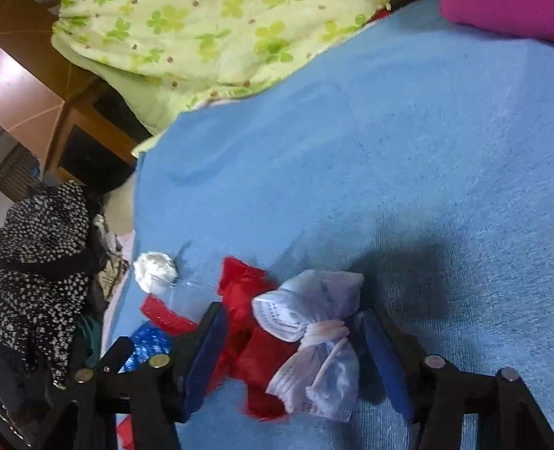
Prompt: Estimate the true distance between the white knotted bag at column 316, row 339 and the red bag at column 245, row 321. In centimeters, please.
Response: Approximately 5.5 centimeters

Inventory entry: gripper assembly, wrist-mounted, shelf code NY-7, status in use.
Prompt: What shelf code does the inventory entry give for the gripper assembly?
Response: The entry gives the shelf code as NY-7.

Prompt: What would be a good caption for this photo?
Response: A gripper reaches toward a few crumpled and knotted items on a blue cloth surface.

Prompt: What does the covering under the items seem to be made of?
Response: Woven fabric

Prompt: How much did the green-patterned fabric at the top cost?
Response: I can't tell from the photo what that fabric cost.

